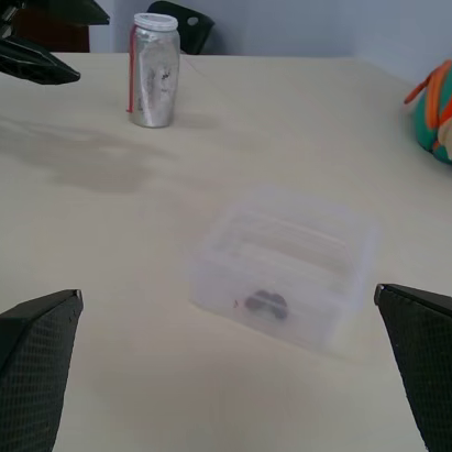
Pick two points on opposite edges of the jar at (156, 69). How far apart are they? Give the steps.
True size ≈ 5.2 cm
Edges: (129, 67), (178, 71)
Apparent size = √((178 - 129)² + (71 - 67)²) = 49 px
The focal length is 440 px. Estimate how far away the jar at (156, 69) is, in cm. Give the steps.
Depth = focal length · true size / apparent size = 440 · 5.2 / 49 = 46.7 cm
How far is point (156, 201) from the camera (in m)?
0.368
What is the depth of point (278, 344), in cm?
26.2
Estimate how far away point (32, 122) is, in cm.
45.5
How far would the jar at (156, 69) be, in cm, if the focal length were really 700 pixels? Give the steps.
Depth = focal length · true size / apparent size = 700 · 5.2 / 49 = 74.3 cm
